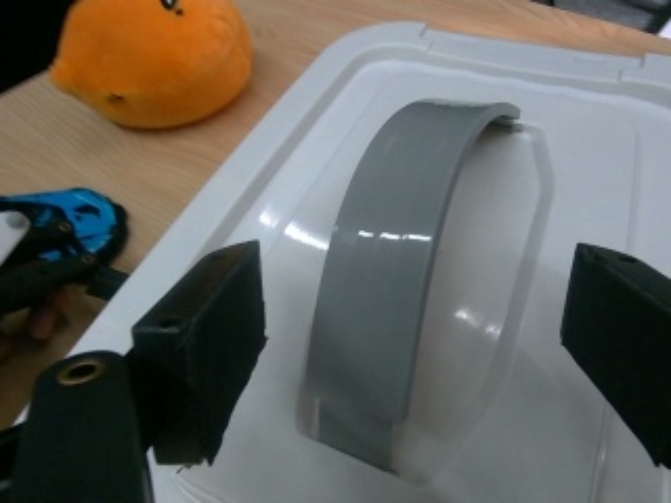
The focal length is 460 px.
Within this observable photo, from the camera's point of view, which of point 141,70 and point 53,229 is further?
point 141,70

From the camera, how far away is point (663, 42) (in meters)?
0.39

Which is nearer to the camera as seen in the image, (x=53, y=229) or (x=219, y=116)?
(x=53, y=229)

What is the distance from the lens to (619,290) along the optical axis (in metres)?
0.07

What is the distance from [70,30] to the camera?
355 mm

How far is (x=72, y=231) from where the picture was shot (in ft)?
0.89

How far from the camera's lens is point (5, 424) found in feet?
0.87

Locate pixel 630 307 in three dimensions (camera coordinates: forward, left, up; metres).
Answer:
(0.073, -0.049, -0.009)

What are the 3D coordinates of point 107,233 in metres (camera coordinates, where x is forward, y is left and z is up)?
(0.320, 0.154, 0.012)

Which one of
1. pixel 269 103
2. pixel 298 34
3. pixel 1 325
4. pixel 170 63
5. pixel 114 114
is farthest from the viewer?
pixel 298 34

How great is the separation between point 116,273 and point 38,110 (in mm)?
278

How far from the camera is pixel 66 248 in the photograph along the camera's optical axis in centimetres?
27.0

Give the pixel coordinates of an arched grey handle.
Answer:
[401,260]

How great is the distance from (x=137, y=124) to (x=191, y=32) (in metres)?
0.09

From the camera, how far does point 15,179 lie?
0.39 meters

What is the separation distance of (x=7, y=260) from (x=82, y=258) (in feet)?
0.11

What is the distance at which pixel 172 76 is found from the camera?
346 millimetres

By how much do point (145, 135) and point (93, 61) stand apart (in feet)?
0.23
